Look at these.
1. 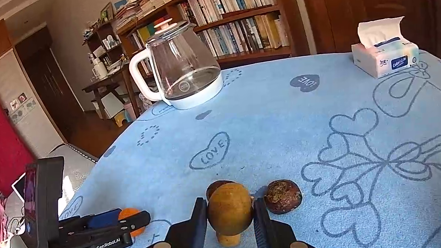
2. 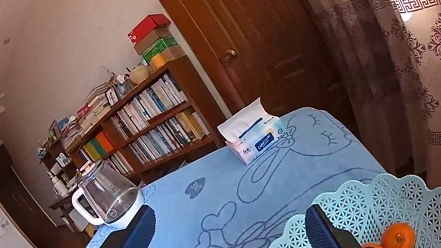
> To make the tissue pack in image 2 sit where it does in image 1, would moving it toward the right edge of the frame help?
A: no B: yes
B
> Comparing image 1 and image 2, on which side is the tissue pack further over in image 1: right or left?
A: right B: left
A
